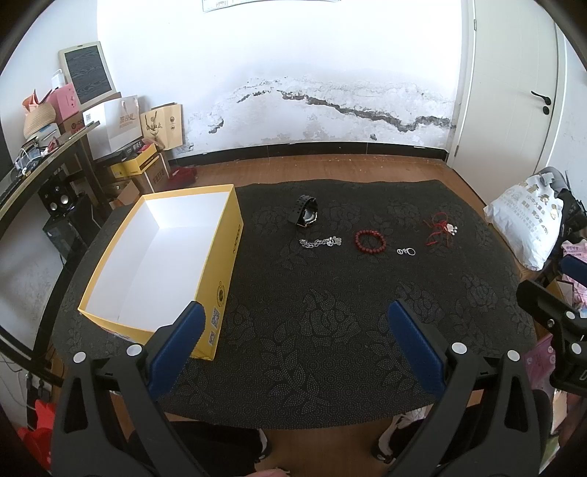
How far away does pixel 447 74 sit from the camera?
3.634 feet

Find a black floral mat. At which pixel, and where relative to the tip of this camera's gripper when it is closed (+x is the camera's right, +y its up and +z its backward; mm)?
[330, 330], offset (56, -109, -194)

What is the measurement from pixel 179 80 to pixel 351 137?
4.538ft

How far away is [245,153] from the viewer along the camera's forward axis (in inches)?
65.35

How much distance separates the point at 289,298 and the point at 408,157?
1.816 m

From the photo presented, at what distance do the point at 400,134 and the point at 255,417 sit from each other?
194.2 centimetres

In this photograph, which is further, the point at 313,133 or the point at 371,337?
the point at 313,133

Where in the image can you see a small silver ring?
[408, 250]

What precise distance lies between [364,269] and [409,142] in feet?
5.579

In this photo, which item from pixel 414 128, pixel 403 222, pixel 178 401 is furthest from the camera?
pixel 414 128

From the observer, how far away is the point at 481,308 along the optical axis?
30.9cm

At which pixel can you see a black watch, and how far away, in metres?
[306,215], 0.484 metres

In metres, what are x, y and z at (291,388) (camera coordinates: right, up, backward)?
(-0.004, -0.210, -0.263)

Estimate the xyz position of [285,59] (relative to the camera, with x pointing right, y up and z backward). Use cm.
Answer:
(-6.1, 119.9, -116.2)

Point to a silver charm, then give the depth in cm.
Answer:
(451,229), 45.7 cm

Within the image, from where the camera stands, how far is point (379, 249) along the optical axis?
16.77 inches

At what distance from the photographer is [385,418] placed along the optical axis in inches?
8.60

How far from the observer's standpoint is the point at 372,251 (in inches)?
16.72

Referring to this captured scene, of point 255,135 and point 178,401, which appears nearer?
point 178,401

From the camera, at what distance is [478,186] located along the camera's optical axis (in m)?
1.275

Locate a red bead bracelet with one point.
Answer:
[371,240]

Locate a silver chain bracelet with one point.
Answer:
(320,242)

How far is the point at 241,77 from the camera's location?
1233mm
